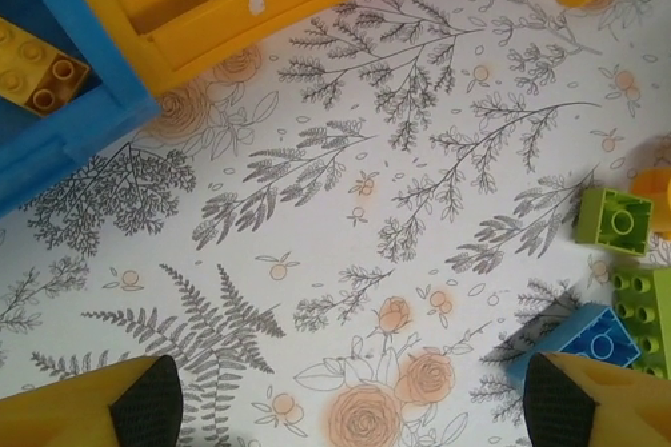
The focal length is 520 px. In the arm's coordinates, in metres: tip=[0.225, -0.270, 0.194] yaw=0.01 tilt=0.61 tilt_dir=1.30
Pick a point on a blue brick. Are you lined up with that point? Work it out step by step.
Blue brick: at (594, 334)
Spot straight below the gripper: (283, 302)
Error right in the picture: about 0.164 m
Error up in the picture: about -0.020 m
Picture right, in the arm's axes = (cos(yaw), sin(yaw)) = (cos(0.01), sin(0.01)) = (1.000, 0.010)
Picture up, in the arm's axes = (-sin(yaw), cos(yaw)) = (-0.010, 1.000)
Move = error right * picture right + error up * picture up = 0.164 * (1.000, 0.010) + (-0.020) * (-0.010, 1.000) = (0.164, -0.018) m
New position = tip + move = (0.225, -0.270) + (0.164, -0.018) = (0.389, -0.288) m
Length of the move = sqrt(0.164^2 + (-0.018)^2) = 0.165 m
Lined up (within 0.02 m)? 0.165 >= 0.02, so no
